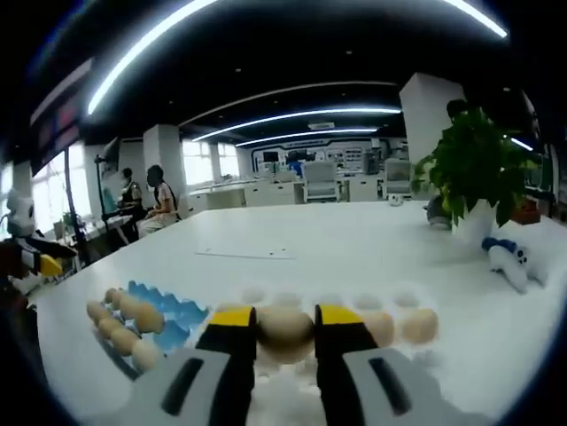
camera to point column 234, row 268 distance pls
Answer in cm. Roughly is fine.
39 cm
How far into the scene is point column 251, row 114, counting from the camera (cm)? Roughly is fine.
446 cm
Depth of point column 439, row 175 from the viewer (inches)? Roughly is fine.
13 in
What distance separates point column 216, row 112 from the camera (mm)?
3761 mm
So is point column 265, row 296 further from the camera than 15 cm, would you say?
yes
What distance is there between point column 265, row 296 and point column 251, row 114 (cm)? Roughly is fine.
524 cm
